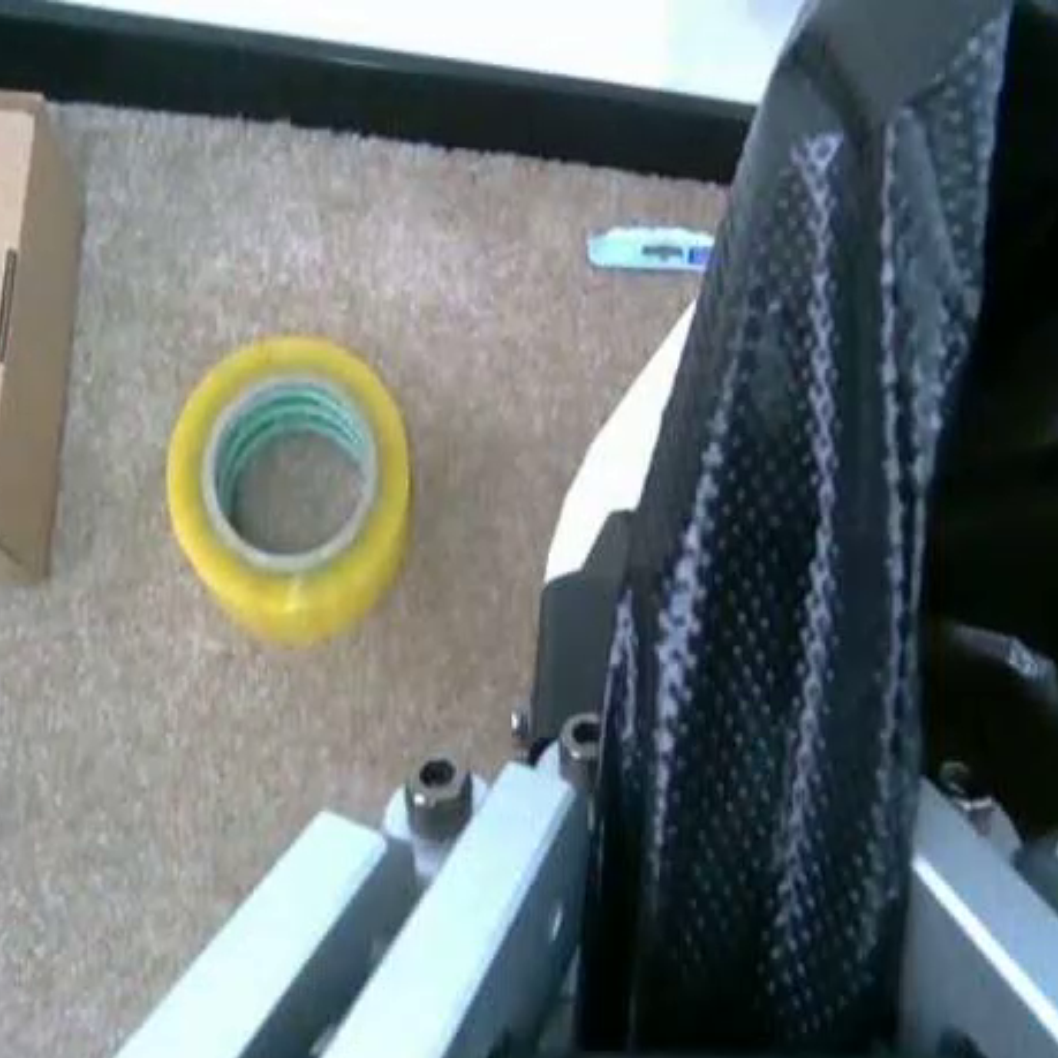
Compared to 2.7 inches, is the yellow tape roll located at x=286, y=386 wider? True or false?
true
